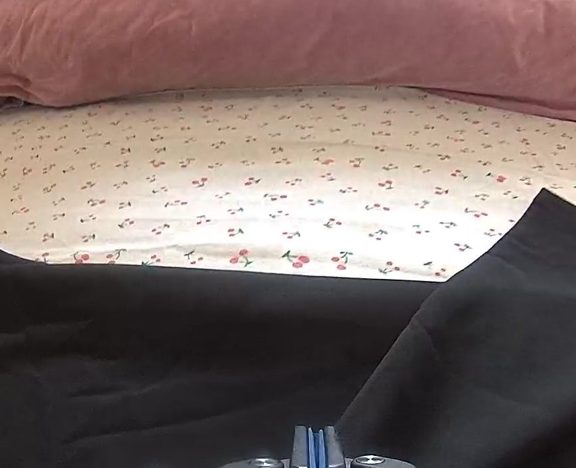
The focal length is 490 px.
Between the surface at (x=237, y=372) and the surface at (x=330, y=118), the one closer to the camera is the surface at (x=237, y=372).
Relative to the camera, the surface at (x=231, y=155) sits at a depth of forty-six centimetres.
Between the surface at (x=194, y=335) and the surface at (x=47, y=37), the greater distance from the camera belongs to the surface at (x=47, y=37).
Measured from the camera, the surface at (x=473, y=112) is fifty-six centimetres away.
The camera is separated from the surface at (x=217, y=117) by fifty-three centimetres.
